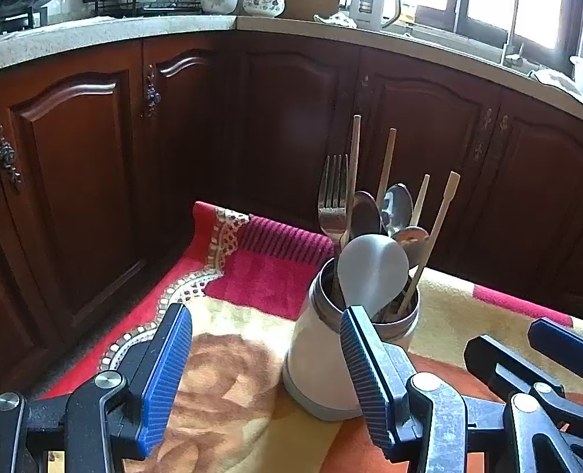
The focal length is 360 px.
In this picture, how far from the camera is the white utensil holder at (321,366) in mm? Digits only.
264

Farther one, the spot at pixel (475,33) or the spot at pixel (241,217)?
spot at pixel (475,33)

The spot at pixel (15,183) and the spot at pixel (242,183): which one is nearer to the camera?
spot at pixel (15,183)

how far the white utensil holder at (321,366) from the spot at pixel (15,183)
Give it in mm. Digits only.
605

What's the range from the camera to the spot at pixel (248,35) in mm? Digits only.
962

